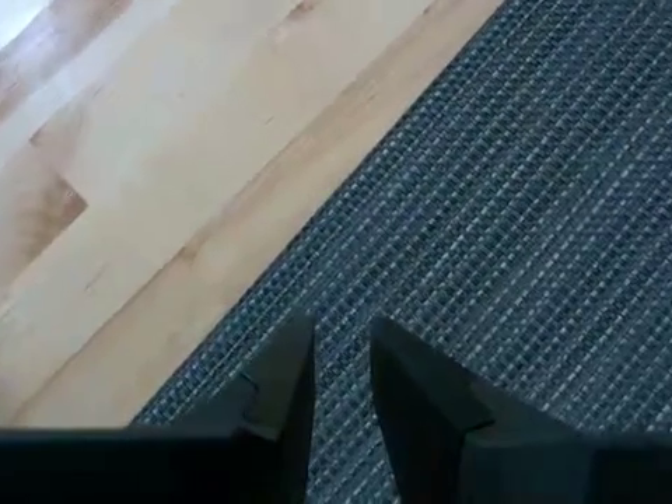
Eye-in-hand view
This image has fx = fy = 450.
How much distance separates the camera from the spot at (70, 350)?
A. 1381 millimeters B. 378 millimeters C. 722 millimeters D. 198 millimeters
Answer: D.
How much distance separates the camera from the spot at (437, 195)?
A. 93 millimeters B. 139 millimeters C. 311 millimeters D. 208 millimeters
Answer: D.
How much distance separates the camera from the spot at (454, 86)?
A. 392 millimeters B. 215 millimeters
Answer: B.
